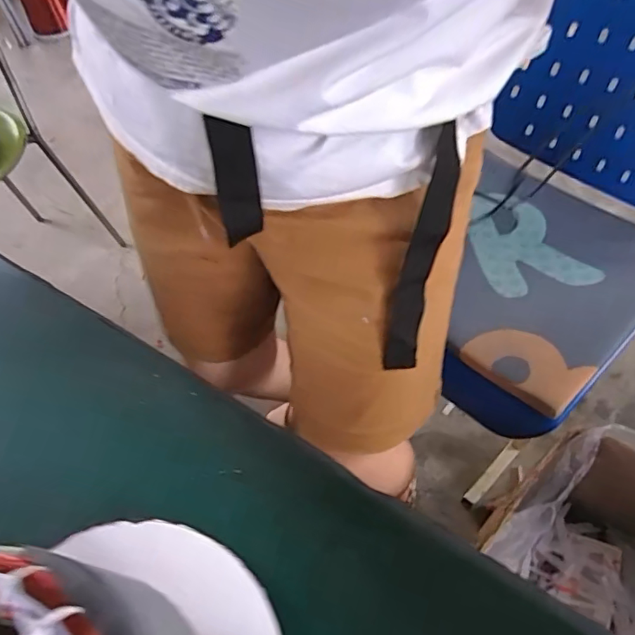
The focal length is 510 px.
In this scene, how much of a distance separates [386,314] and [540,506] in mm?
446

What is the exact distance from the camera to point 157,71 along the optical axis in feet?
0.988

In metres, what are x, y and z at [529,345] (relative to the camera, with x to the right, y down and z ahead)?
(0.300, 0.046, 0.743)

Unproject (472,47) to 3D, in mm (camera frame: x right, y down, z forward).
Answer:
(90, -157, 325)

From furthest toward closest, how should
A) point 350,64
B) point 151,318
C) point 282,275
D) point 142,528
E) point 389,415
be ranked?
1. point 151,318
2. point 389,415
3. point 282,275
4. point 142,528
5. point 350,64

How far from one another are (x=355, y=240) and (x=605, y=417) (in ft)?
3.416

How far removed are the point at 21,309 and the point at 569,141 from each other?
2.925 feet

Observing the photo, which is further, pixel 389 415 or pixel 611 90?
pixel 611 90

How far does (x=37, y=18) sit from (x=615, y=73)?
245.0 centimetres

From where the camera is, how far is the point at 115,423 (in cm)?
42.3

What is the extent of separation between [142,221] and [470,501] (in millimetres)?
871

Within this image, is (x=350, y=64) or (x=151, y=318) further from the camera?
(x=151, y=318)

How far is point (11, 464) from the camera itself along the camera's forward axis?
40.2 cm

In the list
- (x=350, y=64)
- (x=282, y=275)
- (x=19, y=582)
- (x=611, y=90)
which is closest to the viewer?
(x=19, y=582)

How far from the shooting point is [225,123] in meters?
0.341

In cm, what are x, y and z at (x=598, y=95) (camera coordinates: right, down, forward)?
(43.9, -34.2, 86.9)

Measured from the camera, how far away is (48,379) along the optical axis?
450 mm

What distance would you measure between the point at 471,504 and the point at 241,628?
0.895 meters

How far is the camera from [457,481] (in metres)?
1.129

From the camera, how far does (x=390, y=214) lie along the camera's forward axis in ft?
1.391

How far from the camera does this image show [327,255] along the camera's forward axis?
0.447 metres

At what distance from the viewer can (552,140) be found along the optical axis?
94.6 centimetres

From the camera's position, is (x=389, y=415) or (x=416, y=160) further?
(x=389, y=415)
